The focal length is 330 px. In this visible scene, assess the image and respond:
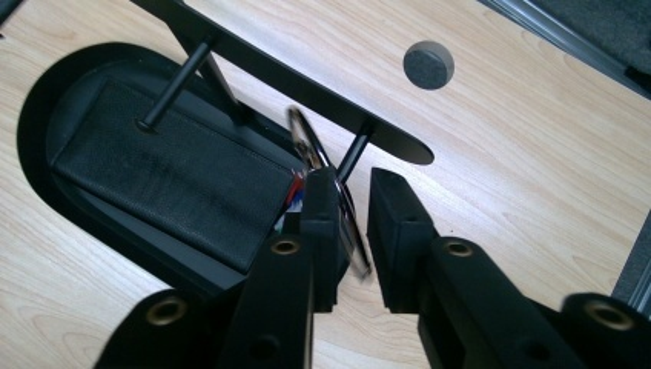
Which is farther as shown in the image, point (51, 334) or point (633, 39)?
point (633, 39)

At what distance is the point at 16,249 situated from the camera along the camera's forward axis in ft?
0.937

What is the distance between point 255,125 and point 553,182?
0.284m

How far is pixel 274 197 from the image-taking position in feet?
0.981

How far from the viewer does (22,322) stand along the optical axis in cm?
28.0

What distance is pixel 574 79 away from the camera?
0.327 metres

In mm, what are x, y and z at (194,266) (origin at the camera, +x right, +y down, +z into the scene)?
(-114, 72, 289)

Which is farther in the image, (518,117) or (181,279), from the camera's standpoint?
(518,117)

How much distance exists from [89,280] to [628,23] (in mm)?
1463

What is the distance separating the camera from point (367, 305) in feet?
0.966

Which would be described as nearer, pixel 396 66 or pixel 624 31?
pixel 396 66

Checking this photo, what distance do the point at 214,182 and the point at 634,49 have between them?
132.6 centimetres

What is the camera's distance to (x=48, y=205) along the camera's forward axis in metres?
0.283

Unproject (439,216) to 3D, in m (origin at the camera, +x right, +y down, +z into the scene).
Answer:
(0.106, 0.029, 0.306)

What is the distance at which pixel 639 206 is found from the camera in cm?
31.6

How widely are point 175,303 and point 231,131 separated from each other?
26.0 cm

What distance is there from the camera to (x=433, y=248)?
72 millimetres

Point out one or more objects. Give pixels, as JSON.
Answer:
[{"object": "metal key ring", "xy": [352, 237]}, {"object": "end peg", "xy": [352, 152]}]
